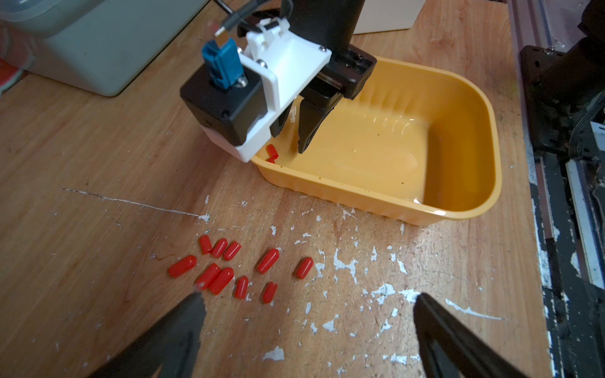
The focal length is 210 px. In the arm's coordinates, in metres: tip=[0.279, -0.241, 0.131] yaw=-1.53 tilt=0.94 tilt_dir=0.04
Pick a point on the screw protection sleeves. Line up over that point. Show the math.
Screw protection sleeves: at (269, 260)
Spot straight below the gripper: (306, 301)
Error right in the picture ≈ -0.036 m
Error up in the picture ≈ 0.032 m
Picture right, in the arm's axes = (cos(yaw), sin(yaw)) = (cos(-1.53), sin(-1.53)) = (0.041, -0.999)
Picture up, in the arm's axes = (-sin(yaw), cos(yaw)) = (0.999, 0.041)
Move = error right × picture right + error up × picture up = -0.036 × (0.041, -0.999) + 0.032 × (0.999, 0.041) = (0.030, 0.037) m
Goal = tip + move = (0.279, -0.241) + (0.030, 0.037) = (0.309, -0.204) m
Distance to move = √(0.030² + 0.037²) = 0.048 m
Lined up to begin with (within 0.02 m)? 0.048 ≥ 0.02, so no
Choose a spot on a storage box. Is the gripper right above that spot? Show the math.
Storage box: at (377, 199)
Spot straight below the gripper: (306, 301)
Error right in the picture ≈ 0.062 m
Error up in the picture ≈ 0.074 m
Picture right, in the arm's axes = (cos(yaw), sin(yaw)) = (cos(-1.53), sin(-1.53)) = (0.041, -0.999)
Picture up, in the arm's axes = (-sin(yaw), cos(yaw)) = (0.999, 0.041)
Move = error right × picture right + error up × picture up = 0.062 × (0.041, -0.999) + 0.074 × (0.999, 0.041) = (0.076, -0.059) m
Goal = tip + move = (0.279, -0.241) + (0.076, -0.059) = (0.355, -0.300) m
Distance to move = √(0.076² + (-0.059)²) = 0.096 m
Lined up (within 0.02 m)? 0.096 ≥ 0.02, so no
